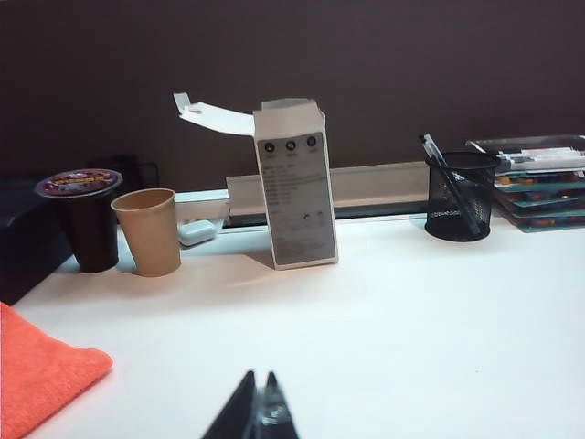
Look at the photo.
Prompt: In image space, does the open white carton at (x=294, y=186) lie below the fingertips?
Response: Nope.

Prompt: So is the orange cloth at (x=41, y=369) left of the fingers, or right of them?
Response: For the orange cloth at (x=41, y=369), it's left.

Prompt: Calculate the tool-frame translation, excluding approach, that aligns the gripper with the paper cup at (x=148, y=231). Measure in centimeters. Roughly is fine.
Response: It's 17cm left and 17cm down.

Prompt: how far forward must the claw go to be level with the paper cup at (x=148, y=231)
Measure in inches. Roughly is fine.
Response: Approx. 14in.

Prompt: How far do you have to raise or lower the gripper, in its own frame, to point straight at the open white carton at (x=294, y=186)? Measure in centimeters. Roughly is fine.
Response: The gripper should go 11cm down.

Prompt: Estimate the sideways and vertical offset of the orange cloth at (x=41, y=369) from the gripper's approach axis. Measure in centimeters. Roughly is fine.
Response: The gripper should go 22cm left and 21cm down.

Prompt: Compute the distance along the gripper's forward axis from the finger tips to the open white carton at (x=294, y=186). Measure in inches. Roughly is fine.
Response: Estimated 14in.

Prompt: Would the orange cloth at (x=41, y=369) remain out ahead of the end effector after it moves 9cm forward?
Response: Yep.

